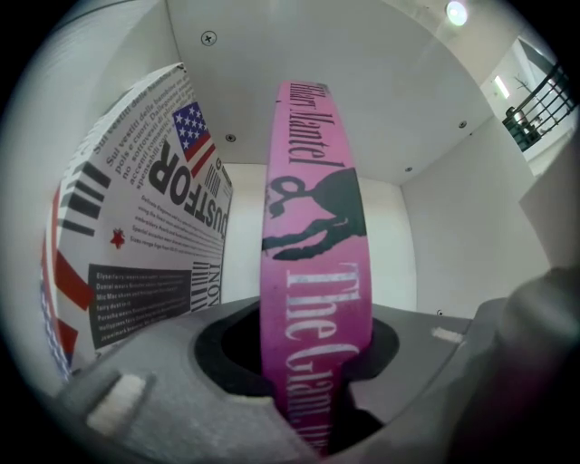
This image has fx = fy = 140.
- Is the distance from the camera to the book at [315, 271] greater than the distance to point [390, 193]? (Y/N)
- N
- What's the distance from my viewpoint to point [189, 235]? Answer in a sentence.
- Relative to the camera, point [189, 235] sits at a depth of 9.8 cm.
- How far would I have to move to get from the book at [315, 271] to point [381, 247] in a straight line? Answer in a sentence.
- Taking depth into account, the book at [315, 271] and point [381, 247] are 22.0 cm apart.
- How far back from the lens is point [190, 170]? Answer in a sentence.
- Point [190, 170] lies at roughly 9.1 cm from the camera.
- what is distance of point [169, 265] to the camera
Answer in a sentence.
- Looking through the camera, point [169, 265] is about 7.3 cm away.
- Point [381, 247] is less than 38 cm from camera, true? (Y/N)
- Y
